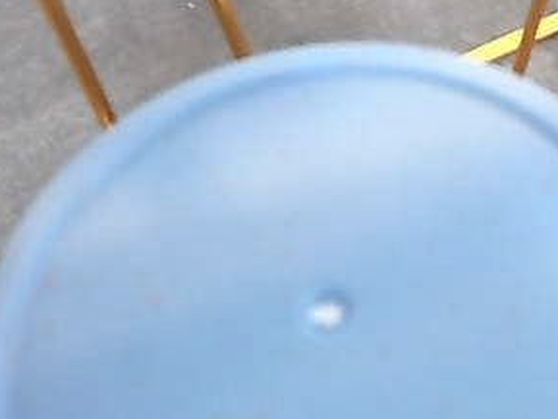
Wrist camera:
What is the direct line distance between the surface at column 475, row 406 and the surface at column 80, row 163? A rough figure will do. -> roughly 4 centimetres
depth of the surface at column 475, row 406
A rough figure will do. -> roughly 7 centimetres
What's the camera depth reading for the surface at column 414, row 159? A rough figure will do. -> roughly 8 centimetres
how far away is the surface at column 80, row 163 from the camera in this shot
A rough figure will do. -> roughly 9 centimetres
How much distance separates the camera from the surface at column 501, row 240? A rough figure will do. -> roughly 8 centimetres
